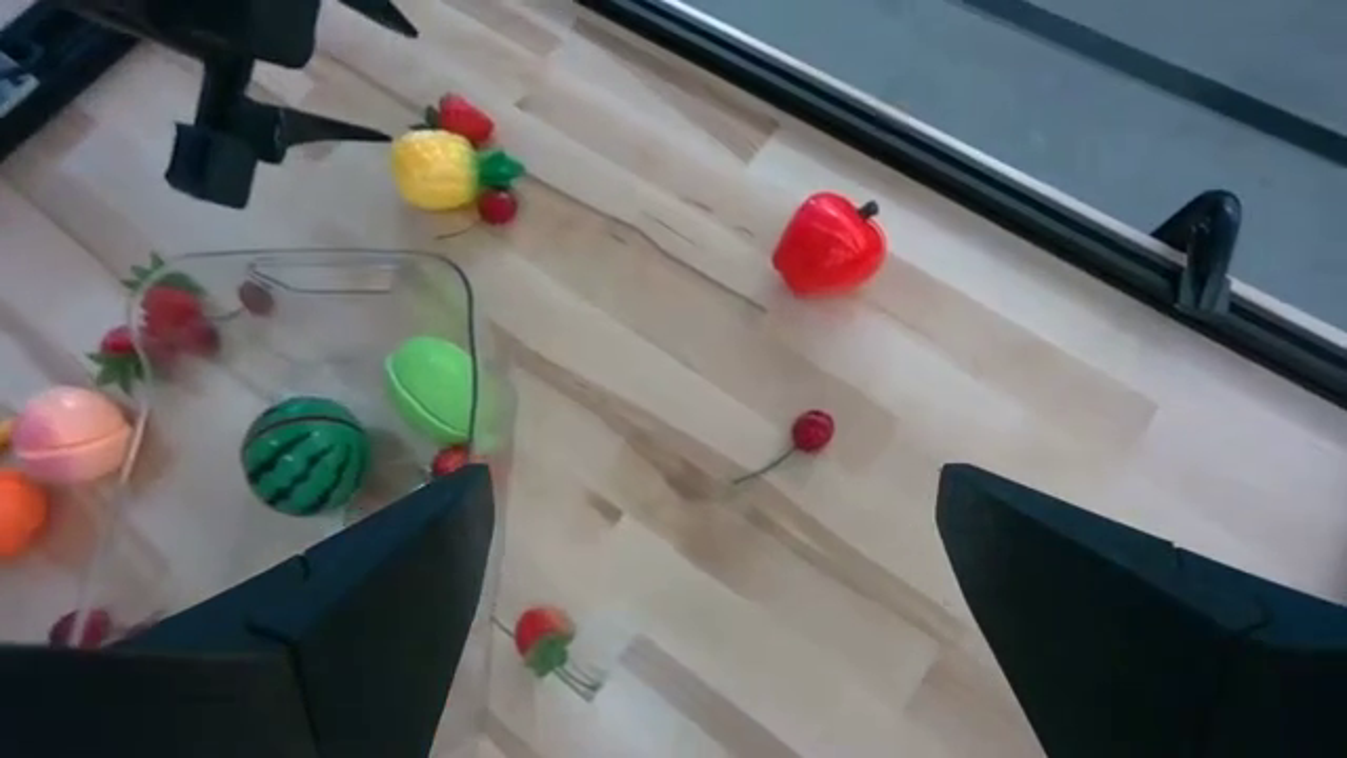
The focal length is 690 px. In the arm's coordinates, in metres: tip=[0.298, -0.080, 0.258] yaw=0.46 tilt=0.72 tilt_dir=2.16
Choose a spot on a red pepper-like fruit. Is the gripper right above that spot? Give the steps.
Red pepper-like fruit: pixel (830, 253)
Going straight down, the gripper lands at: (747, 584)
Error right in the picture ≈ 0.051 m
Error up in the picture ≈ 0.170 m
Picture right, in the arm's axes = (cos(yaw), sin(yaw)) = (cos(0.46), sin(0.46)) = (0.896, 0.444)
Picture up, in the arm's axes = (-sin(yaw), cos(yaw)) = (-0.444, 0.896)
Move = error right * picture right + error up * picture up = 0.051 * (0.896, 0.444) + 0.170 * (-0.444, 0.896) = (-0.030, 0.175) m
Goal = tip + move = (0.298, -0.080) + (-0.030, 0.175) = (0.268, 0.095) m
Distance to move = sqrt((-0.030)^2 + 0.175^2) = 0.178 m
Lined up (within 0.02 m)? 0.178 >= 0.02, so no
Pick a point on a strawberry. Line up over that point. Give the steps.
Strawberry: pixel (544, 628)
Going straight down, the gripper lands at: (747, 584)
Error right in the picture ≈ -0.104 m
Error up in the picture ≈ -0.022 m
Picture right, in the arm's axes = (cos(yaw), sin(yaw)) = (cos(0.46), sin(0.46)) = (0.896, 0.444)
Picture up, in the arm's axes = (-sin(yaw), cos(yaw)) = (-0.444, 0.896)
Move = error right * picture right + error up * picture up = -0.104 * (0.896, 0.444) + (-0.022) * (-0.444, 0.896) = (-0.083, -0.066) m
Goal = tip + move = (0.298, -0.080) + (-0.083, -0.066) = (0.215, -0.146) m
Distance to move = sqrt((-0.083)^2 + (-0.066)^2) = 0.106 m
Already lined up (within 0.02 m)? 0.106 >= 0.02, so no
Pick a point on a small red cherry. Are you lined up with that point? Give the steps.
Small red cherry: pixel (497, 207)
Going straight down, the gripper lands at: (747, 584)
Error right in the picture ≈ -0.149 m
Error up in the picture ≈ 0.228 m
Picture right, in the arm's axes = (cos(yaw), sin(yaw)) = (cos(0.46), sin(0.46)) = (0.896, 0.444)
Picture up, in the arm's axes = (-sin(yaw), cos(yaw)) = (-0.444, 0.896)
Move = error right * picture right + error up * picture up = -0.149 * (0.896, 0.444) + 0.228 * (-0.444, 0.896) = (-0.235, 0.138) m
Goal = tip + move = (0.298, -0.080) + (-0.235, 0.138) = (0.063, 0.058) m
Distance to move = sqrt((-0.235)^2 + 0.138^2) = 0.273 m
Lined up (within 0.02 m)? 0.273 >= 0.02, so no
